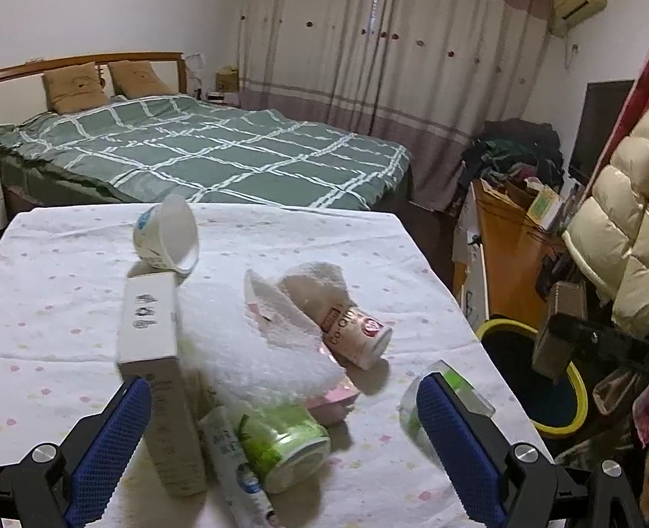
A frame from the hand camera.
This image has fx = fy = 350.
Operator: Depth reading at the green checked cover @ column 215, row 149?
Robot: 150.0 cm
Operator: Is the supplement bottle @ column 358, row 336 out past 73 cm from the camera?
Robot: no
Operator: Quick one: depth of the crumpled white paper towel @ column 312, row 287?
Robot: 30.1 cm
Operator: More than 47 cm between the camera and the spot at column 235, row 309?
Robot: no
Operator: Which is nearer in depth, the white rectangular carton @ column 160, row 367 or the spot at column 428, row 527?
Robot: the white rectangular carton @ column 160, row 367
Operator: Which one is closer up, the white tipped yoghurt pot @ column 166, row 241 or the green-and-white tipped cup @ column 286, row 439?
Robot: the green-and-white tipped cup
